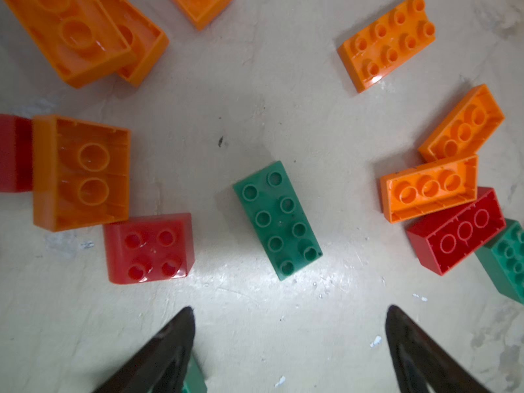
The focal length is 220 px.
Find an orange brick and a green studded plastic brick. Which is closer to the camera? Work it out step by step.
Orange brick: at (80, 150), depth: about 10.4 cm
Green studded plastic brick: at (266, 193), depth: about 13.1 cm
Depths: 10.4 < 13.1
Answer: orange brick
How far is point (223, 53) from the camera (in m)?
0.136
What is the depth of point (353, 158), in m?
0.160
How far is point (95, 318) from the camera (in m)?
0.136
